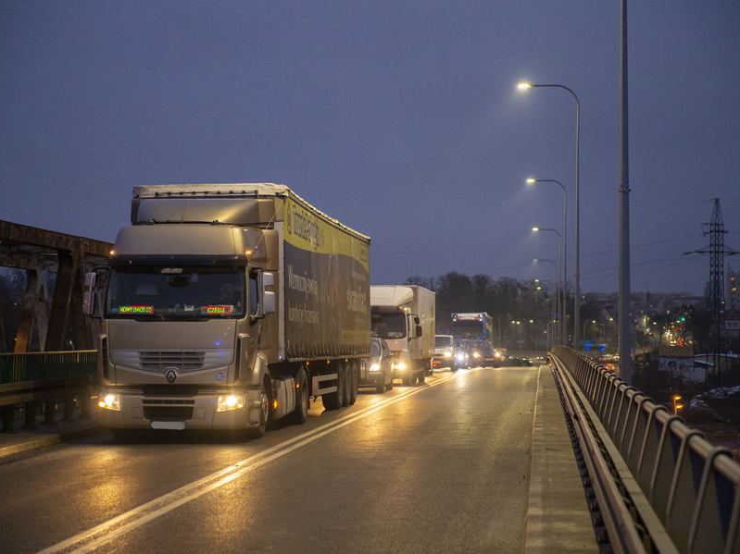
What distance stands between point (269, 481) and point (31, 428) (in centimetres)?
636

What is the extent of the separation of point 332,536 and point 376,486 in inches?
109

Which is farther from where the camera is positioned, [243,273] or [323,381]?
[323,381]

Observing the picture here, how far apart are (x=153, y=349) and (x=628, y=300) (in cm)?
871

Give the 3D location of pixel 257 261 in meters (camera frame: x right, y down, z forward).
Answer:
(-1.82, -0.26, 14.54)

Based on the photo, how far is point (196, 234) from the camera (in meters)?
14.4

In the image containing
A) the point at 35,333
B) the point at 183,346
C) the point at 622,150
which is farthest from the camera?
the point at 35,333

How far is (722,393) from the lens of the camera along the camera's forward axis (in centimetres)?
7166

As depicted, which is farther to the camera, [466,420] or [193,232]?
[466,420]

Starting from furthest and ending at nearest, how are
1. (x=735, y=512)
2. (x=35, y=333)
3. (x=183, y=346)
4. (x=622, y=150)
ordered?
(x=35, y=333)
(x=622, y=150)
(x=183, y=346)
(x=735, y=512)

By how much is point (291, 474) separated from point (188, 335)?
3.77m

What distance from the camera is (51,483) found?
10058mm

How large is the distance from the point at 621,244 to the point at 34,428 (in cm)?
1114

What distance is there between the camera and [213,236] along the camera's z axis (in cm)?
1432

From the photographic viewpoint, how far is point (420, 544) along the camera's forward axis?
23.2 feet

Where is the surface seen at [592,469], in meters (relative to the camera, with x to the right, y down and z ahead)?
(2.07, 1.79, 8.37)

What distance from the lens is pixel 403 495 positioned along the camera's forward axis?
9409 mm

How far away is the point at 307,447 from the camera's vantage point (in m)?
13.7

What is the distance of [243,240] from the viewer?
47.1 feet

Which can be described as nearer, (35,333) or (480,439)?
(480,439)

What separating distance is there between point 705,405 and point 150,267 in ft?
209

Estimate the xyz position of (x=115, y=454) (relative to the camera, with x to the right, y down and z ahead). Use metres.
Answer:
(-3.65, 2.55, 12.82)

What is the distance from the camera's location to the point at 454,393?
2840 centimetres
